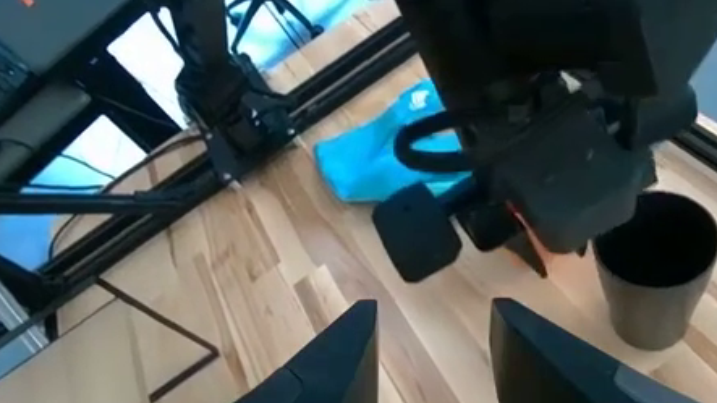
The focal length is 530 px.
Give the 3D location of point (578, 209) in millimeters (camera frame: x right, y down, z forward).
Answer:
(103, 4, 240)

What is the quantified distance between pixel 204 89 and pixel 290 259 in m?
0.228

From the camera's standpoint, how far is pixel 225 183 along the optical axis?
2.387ft

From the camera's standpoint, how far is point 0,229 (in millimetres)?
772

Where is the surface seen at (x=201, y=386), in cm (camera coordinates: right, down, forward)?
(-17.0, 20.1, 56.9)

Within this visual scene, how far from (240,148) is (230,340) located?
0.882 feet

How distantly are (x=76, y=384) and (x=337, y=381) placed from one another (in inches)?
17.76

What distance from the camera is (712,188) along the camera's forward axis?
1.516 feet

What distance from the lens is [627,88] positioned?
22.8 centimetres

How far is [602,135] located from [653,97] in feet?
0.088

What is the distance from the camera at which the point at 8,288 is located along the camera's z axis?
27.48 inches

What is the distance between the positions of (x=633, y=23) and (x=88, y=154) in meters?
1.013

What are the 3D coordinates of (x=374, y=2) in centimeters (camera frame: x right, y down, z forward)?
(2.8, -31.9, 86.4)

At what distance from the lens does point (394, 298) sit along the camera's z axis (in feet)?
1.753

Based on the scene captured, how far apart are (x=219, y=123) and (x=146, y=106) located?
16.97 inches

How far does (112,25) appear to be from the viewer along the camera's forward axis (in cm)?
94.6

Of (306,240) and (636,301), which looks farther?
(306,240)

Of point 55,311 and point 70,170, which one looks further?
point 70,170

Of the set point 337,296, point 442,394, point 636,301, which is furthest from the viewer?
point 337,296

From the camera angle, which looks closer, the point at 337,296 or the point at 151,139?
the point at 337,296

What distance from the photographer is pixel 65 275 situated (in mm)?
757

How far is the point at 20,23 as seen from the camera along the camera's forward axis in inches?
41.93

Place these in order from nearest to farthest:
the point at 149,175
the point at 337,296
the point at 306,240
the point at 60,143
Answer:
the point at 337,296
the point at 306,240
the point at 149,175
the point at 60,143
